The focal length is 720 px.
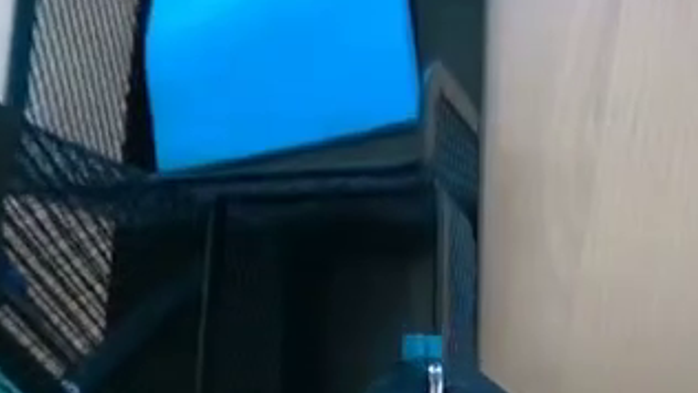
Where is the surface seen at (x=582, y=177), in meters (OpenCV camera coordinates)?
(0.053, -0.004, 0.166)

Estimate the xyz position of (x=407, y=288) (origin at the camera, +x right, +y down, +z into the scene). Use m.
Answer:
(0.014, 0.023, 0.174)

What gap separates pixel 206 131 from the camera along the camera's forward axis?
195 mm

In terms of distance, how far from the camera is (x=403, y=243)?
0.177 meters

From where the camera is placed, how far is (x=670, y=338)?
15.0cm

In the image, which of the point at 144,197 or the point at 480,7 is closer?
the point at 144,197

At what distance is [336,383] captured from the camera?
0.174m

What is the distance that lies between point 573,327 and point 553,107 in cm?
5.2

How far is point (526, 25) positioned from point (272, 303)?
0.305 ft

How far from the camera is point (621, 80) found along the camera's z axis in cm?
16.9

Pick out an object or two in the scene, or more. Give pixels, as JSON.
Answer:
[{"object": "small blue binder clip", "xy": [418, 347]}]

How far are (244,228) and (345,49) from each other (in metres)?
0.053

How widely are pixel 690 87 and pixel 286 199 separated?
0.094 m

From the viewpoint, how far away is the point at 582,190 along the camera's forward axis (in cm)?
16.5

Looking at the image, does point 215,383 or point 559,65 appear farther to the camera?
point 559,65

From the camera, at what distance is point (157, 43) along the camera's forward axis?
0.205 meters

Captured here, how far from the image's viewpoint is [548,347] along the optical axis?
15.8 cm

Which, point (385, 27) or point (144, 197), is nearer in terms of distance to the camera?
point (144, 197)
